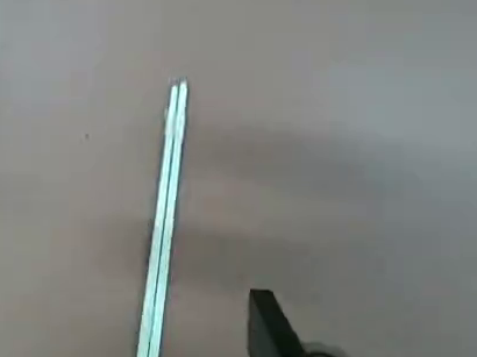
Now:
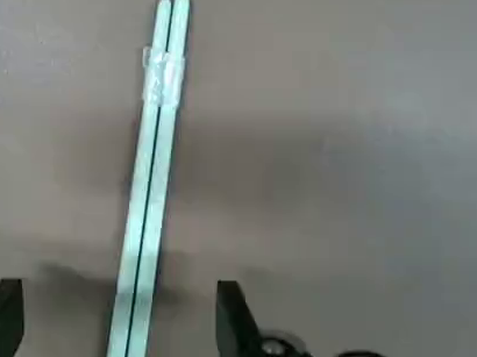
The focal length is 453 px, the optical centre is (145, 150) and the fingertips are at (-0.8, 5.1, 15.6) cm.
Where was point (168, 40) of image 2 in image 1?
[177, 105]
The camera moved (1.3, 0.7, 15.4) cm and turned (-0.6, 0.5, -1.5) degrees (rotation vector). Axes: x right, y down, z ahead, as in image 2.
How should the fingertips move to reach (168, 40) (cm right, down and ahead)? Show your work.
Same point in image 1: (177, 105)
Lens distortion: small
With the camera's turn undone = (177, 105) rotated by (0.6, -0.5, 1.5) degrees = (174, 101)
Parallax in y = 101 - 40 = 61 px
Pixels from centre = 101 - 150 = -49 px
Depth = (focal length * move down - pixels from centre * move ahead) / parallax = (453 * 0.7 - (-49) * 15.4) / 61 = (317.1 - (-754.6)) / 61 = 1071.7 / 61 = 17.6 cm
Right of the camera = (x - centre x) * depth / focal length = (168 - 145) * 17.6 / 453 = 0.9 cm
Down from the camera = (y - centre y) * depth / focal length = (40 - 150) * 17.6 / 453 = -4.3 cm
From the fingertips = (right, down, depth) - fingertips = (0.9, -4.3, 17.6) - (-0.8, 5.1, 15.6) = (1.7, -9.4, 2.0) cm
Would closing now pinch that exact spot? no
